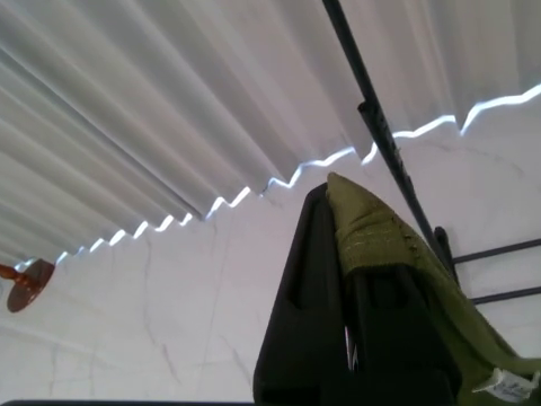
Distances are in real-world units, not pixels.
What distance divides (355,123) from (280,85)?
352 millimetres

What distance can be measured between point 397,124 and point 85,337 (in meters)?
1.912

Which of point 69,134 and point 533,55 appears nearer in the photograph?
point 533,55

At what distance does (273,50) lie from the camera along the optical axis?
130.1cm

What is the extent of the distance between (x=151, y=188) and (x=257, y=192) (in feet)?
1.757

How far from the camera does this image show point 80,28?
1.310m

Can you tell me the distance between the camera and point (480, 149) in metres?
1.311

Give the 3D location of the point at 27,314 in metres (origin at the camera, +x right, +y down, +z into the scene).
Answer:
(-1.538, 0.710, 2.437)

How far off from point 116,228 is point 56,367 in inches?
30.82

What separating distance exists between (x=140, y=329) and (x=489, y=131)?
1778 millimetres

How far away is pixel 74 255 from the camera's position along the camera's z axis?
98.57 inches

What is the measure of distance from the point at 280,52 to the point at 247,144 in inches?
18.49

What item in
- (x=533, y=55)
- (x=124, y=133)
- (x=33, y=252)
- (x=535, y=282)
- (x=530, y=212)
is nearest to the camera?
(x=535, y=282)

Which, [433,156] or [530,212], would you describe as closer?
[530,212]

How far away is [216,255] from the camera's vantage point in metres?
1.781

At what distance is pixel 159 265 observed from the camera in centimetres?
197.9

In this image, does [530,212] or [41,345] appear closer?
[530,212]

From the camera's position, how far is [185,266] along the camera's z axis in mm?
1862

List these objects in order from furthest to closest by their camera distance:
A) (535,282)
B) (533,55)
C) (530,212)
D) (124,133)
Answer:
1. (124,133)
2. (533,55)
3. (530,212)
4. (535,282)

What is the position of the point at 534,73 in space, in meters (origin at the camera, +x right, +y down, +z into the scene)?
(0.991, -0.485, 1.261)

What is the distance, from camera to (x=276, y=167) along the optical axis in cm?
172.2

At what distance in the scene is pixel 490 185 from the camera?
120.9 centimetres

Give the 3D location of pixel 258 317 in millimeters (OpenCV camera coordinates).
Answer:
(-40, 455, 1446)
